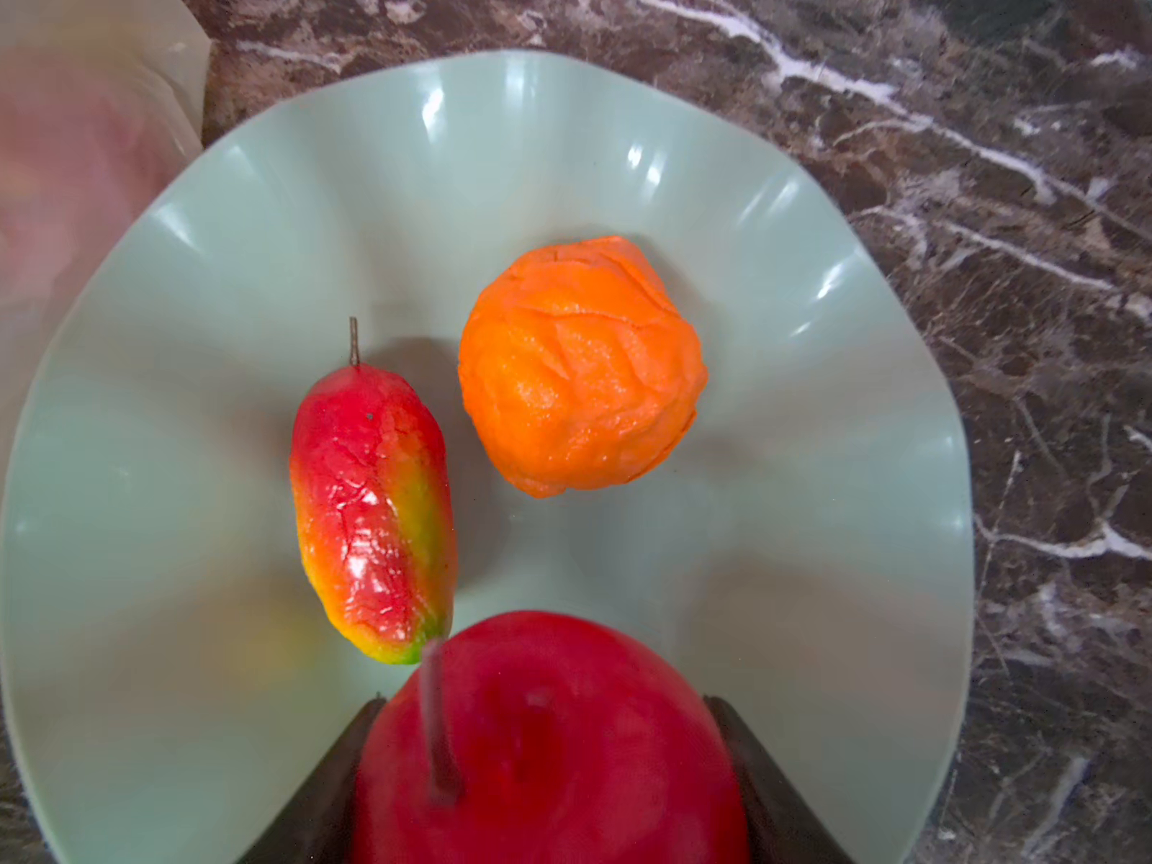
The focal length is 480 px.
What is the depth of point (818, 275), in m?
0.141
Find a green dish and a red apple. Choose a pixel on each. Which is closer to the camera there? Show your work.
Green dish: pixel (154, 449), depth ≈ 12.0 cm
Red apple: pixel (551, 718), depth ≈ 6.9 cm
Comparison: 6.9 < 12.0
Closer to the camera: red apple
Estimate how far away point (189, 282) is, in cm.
12.2
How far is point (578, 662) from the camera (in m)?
0.076
